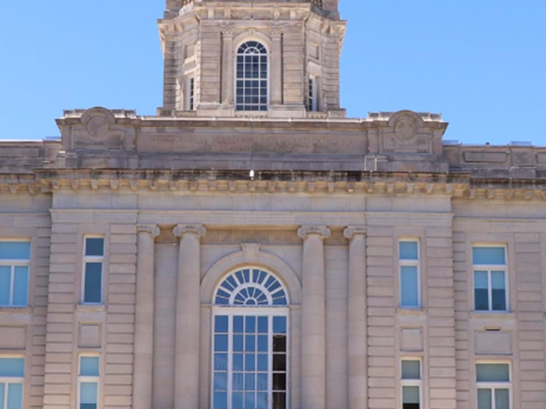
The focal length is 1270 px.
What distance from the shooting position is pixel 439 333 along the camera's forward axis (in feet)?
158

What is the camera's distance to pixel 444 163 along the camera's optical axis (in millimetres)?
49278

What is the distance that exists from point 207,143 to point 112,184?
4.13 meters

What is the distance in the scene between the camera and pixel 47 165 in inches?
1945

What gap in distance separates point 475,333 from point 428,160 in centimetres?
691

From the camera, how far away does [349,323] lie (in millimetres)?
48146

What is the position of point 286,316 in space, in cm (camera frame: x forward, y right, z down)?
(4866, 52, 431)

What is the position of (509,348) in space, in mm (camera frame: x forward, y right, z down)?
(49034, 9103, 5554)

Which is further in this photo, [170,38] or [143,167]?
[170,38]

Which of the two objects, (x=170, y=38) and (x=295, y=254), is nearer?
(x=295, y=254)

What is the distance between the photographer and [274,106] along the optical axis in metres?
56.1

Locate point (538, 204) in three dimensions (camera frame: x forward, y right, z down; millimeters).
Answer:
(50222, 10492, -14)

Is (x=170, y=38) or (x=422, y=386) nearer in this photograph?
(x=422, y=386)

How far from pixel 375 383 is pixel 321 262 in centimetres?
498

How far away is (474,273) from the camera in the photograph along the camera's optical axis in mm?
49809

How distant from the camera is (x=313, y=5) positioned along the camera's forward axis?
57.9 metres

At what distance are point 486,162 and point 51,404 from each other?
19.4 m

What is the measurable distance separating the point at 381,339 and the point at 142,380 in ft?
29.8

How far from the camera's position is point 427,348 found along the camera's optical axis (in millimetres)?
47936

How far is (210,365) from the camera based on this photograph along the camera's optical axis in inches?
1897

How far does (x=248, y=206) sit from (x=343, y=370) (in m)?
7.20
